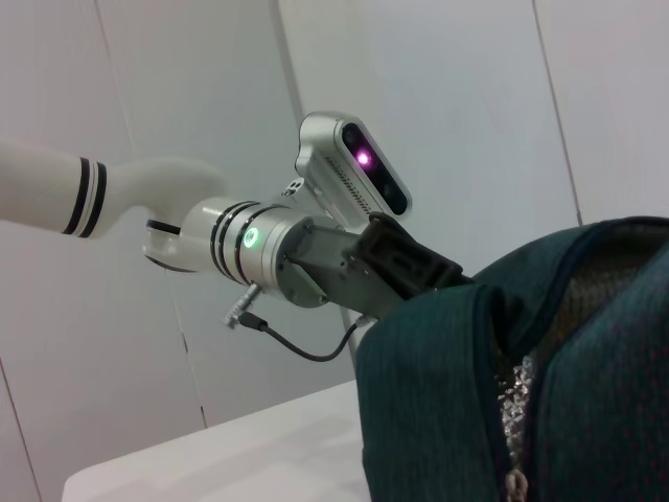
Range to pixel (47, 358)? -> 1.423 m
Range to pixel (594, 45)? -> 0.629 m
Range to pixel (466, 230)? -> 0.910 m
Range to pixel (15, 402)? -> 1.412 m
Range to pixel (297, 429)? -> 0.689 m
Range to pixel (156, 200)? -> 0.541 m
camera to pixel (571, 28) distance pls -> 0.649 m
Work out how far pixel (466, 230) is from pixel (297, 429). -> 0.389 m
